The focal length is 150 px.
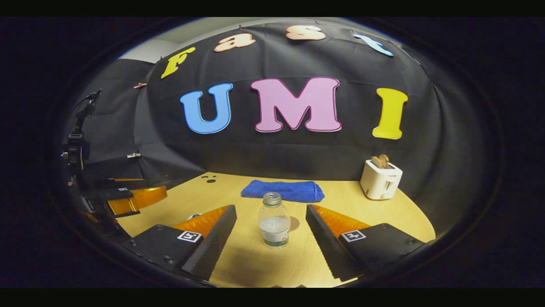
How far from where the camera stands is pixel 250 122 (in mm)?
656

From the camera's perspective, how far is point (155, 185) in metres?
0.743

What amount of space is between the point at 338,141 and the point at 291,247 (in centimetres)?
52.1

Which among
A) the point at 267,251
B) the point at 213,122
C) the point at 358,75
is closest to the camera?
the point at 267,251

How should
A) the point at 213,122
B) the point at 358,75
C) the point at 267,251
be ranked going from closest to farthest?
the point at 267,251 < the point at 358,75 < the point at 213,122

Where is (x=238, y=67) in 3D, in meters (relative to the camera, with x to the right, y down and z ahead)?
(-0.167, -0.479, 0.555)

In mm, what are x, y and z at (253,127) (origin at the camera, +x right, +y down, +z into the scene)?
(-93, -144, 662)

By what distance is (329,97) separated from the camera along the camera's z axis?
524 mm

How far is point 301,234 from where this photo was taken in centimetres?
34.6

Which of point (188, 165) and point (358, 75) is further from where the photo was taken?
point (188, 165)

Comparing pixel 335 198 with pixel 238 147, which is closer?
pixel 335 198

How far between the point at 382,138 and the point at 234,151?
0.768 m

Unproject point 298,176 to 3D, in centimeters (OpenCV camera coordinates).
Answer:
(13.6, 13.6, 72.4)

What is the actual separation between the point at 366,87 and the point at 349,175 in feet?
1.654

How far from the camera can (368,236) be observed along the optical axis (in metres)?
0.065

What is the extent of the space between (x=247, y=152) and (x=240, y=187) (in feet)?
0.696

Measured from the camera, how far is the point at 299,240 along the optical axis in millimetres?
319

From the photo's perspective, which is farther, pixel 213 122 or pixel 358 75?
pixel 213 122

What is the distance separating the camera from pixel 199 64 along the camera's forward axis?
571mm

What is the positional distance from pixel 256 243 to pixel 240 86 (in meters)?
0.717

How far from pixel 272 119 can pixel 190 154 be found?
0.610 meters

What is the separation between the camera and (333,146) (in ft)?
1.990

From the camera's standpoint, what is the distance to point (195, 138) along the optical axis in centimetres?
75.9
